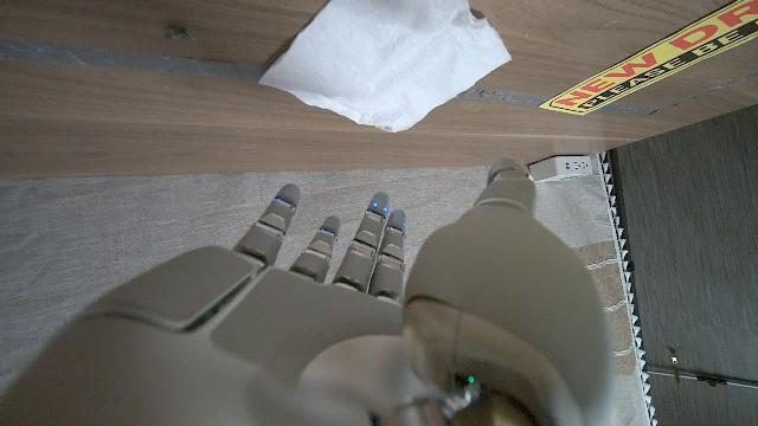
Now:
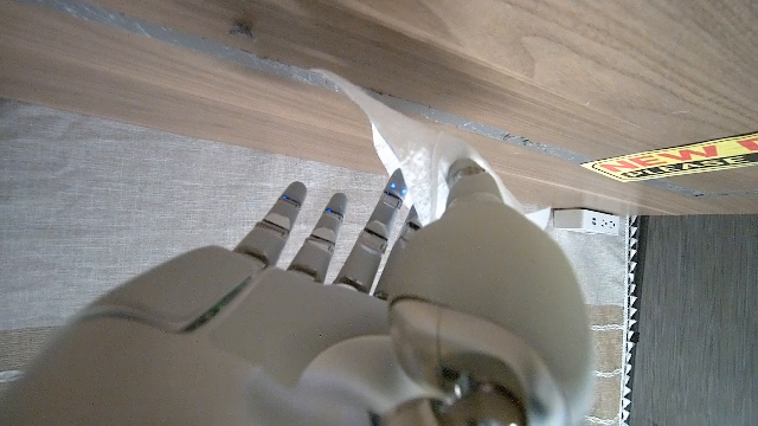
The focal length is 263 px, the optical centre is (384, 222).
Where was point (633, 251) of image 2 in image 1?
[610, 186]
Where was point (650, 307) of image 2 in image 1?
[638, 236]
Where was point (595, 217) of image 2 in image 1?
[567, 161]
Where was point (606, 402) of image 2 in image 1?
[619, 335]
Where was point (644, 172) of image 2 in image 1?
[598, 99]
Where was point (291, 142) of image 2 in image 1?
[259, 155]
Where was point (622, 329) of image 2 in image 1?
[617, 262]
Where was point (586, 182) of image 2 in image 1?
[550, 125]
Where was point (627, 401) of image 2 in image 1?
[637, 329]
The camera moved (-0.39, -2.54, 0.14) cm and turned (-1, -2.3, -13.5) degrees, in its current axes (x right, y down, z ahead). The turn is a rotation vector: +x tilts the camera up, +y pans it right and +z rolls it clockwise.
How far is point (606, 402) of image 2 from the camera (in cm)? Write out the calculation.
Same point in image 1: (619, 335)
Lens distortion: small, but non-square pixels can throw off triangulation
Depth ≈ 69.1 cm
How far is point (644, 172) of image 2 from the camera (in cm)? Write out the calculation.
Same point in image 1: (598, 99)
Lens distortion: small, but non-square pixels can throw off triangulation
Depth ≈ 32.0 cm
